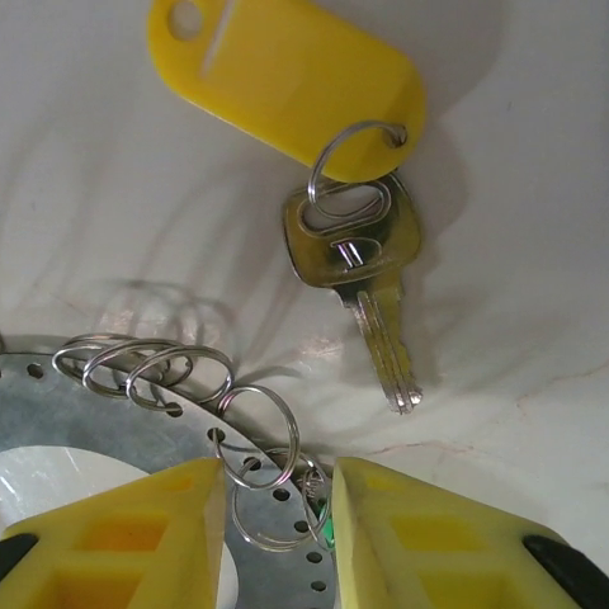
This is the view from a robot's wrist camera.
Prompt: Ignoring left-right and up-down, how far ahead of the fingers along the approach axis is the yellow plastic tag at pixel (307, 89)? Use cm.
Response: The along-axis distance from the fingertips to the yellow plastic tag at pixel (307, 89) works out to 2.0 cm.

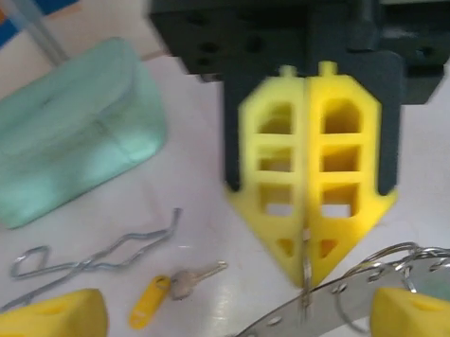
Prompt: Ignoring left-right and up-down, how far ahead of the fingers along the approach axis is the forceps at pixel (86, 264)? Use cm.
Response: The along-axis distance from the fingertips to the forceps at pixel (86, 264) works out to 22.7 cm.

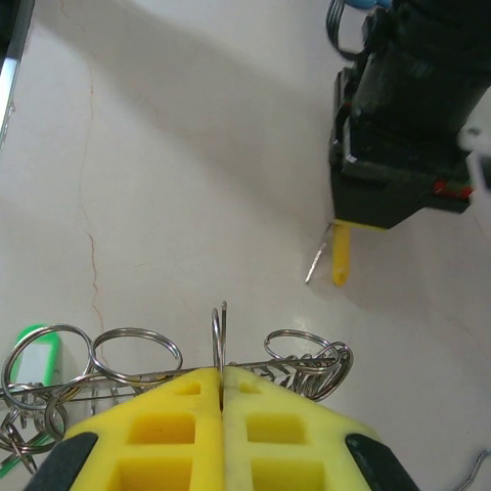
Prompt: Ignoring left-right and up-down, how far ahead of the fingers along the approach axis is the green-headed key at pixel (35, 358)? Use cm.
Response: The along-axis distance from the fingertips to the green-headed key at pixel (35, 358) works out to 10.1 cm.

